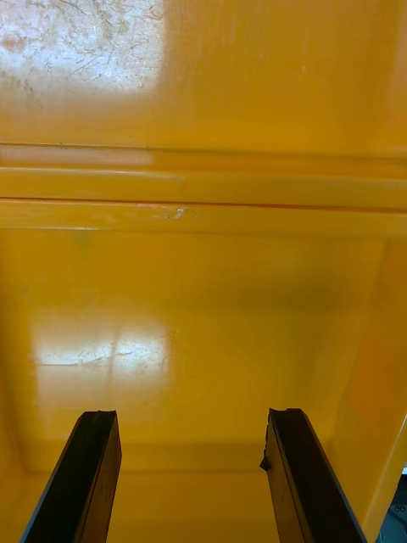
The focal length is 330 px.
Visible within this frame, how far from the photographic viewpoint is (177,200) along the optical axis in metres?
0.164

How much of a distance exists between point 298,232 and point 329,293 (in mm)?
109

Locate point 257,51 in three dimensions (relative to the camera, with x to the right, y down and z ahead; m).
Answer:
(0.037, -0.126, 0.196)

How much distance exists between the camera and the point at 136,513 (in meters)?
0.303

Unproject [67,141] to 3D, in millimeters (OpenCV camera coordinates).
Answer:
(-81, -78, 211)

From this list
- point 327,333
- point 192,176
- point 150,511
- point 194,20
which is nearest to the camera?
point 192,176

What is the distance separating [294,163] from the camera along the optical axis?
0.199 meters

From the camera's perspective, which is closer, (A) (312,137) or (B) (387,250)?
(A) (312,137)

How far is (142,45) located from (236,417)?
300 millimetres

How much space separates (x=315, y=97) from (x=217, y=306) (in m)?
0.158

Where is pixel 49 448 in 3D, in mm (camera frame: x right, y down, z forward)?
(-137, 174, 310)

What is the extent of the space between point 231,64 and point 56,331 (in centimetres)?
22.7

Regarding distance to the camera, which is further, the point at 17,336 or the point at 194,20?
the point at 17,336

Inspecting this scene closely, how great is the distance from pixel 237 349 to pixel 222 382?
3.6 cm

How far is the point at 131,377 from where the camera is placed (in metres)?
0.283

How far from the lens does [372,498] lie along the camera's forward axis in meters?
0.264

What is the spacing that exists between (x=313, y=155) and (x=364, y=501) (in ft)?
0.924

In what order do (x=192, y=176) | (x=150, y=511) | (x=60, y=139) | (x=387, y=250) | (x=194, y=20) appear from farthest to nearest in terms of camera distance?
(x=150, y=511)
(x=387, y=250)
(x=60, y=139)
(x=194, y=20)
(x=192, y=176)

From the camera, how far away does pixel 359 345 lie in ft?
0.914

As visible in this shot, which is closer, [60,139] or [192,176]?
[192,176]

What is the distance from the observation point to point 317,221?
17.0 cm

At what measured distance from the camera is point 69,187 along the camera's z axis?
16.0cm

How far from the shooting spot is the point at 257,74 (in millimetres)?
200
